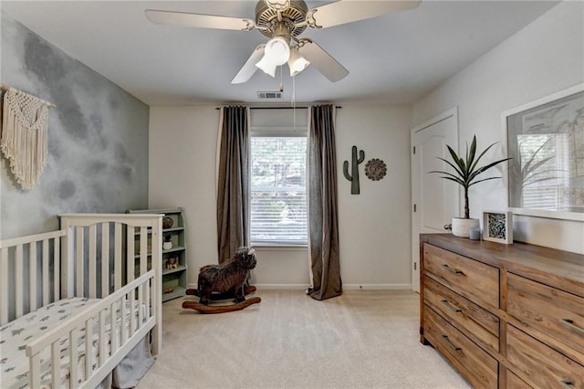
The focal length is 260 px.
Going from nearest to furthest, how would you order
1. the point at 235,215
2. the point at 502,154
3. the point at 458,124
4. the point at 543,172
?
the point at 543,172
the point at 502,154
the point at 458,124
the point at 235,215

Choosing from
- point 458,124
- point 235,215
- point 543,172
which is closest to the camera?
point 543,172

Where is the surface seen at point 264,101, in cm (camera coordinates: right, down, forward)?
(-34, -112, 320)

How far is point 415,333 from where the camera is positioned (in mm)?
2273

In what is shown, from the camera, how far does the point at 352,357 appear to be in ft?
6.44

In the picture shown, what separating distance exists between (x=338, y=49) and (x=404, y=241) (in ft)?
7.86

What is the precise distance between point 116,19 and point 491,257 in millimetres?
2673

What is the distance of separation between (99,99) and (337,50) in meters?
2.22

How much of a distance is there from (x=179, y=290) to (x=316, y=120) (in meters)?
2.63

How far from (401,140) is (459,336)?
7.55 ft

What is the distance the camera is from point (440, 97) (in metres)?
2.73

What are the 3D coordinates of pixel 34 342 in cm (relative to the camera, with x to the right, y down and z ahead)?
(-95, 55, 97)

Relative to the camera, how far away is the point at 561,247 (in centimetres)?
154

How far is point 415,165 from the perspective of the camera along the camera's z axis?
3215mm

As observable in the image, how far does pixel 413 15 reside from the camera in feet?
5.41

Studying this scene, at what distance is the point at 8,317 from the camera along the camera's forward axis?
1691 millimetres

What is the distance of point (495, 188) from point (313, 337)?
1.88 metres

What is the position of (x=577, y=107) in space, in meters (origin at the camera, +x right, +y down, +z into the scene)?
(1.56, -0.48, 1.45)

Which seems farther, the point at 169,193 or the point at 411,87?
the point at 169,193

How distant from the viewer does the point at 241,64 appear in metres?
2.27

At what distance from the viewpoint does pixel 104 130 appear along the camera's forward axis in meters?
2.58

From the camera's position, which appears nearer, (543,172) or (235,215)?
(543,172)

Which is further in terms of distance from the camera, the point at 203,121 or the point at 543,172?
the point at 203,121
